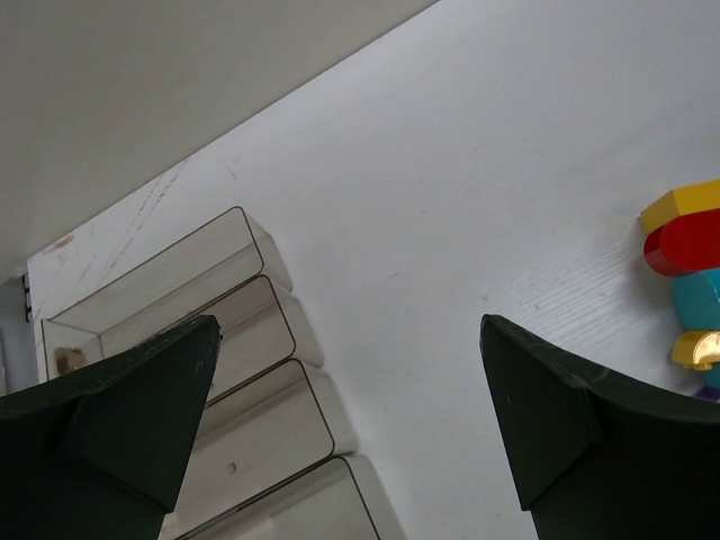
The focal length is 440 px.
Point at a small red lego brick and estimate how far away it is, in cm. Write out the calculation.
Pixel: (681, 248)
Edge pixels: (678, 217), (690, 273)
Size in pixels = sqrt((690 - 678)^2 + (273 - 217)^2) = 57 px
Physical size ≈ 3.8 cm
Depth = focal length * physical size / size in pixels = 440 * 3.8 / 57 = 29.3 cm
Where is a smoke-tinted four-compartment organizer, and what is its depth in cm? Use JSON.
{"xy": [271, 473], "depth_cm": 36.9}
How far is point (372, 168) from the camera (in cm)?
44.7
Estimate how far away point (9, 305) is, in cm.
61.6
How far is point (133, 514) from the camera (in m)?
0.097
